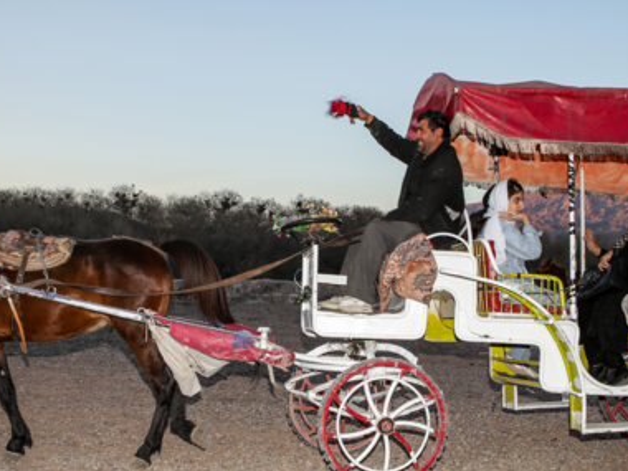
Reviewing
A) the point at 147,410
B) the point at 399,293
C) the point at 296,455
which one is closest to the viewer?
the point at 399,293

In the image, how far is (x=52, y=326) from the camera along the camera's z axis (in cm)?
599

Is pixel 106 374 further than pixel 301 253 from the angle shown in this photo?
Yes

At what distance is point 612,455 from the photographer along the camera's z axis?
6497 mm

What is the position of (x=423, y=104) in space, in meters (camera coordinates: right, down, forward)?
(0.81, -0.96, 5.86)

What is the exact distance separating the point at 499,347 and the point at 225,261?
17900 mm

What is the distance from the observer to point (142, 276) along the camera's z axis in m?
6.06

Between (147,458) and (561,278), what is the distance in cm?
334

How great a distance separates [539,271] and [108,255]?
3.53 meters

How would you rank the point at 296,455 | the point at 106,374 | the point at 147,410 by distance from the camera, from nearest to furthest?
the point at 296,455, the point at 147,410, the point at 106,374

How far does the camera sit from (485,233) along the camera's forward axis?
19.3ft

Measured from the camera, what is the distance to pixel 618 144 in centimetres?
543

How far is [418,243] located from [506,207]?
1.07m

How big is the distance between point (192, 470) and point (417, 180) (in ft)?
8.61

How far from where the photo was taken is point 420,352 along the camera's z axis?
527 inches

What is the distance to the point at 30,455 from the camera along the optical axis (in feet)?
20.0

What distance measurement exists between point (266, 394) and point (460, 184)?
14.1 ft

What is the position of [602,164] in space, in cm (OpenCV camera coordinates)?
(281, -69, 780)

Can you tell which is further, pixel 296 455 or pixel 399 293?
pixel 296 455

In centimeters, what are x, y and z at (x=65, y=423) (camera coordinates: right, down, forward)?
(-222, 168, 720)

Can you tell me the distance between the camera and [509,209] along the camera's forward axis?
5.96 meters

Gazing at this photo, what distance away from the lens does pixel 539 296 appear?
5.97m

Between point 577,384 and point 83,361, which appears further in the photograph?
point 83,361
